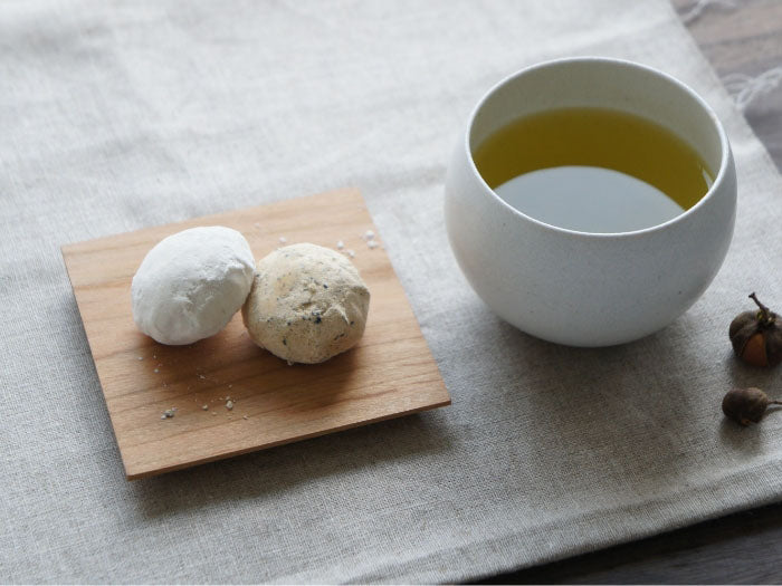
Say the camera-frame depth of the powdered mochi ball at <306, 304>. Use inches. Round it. 18 inches.
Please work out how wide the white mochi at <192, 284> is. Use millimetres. 42 millimetres.
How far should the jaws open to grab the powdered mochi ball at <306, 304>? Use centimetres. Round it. 4 centimetres.
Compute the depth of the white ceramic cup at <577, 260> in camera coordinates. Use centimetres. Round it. 44 centimetres.
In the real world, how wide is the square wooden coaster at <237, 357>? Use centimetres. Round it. 10 centimetres.
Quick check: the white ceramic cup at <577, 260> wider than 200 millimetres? No.
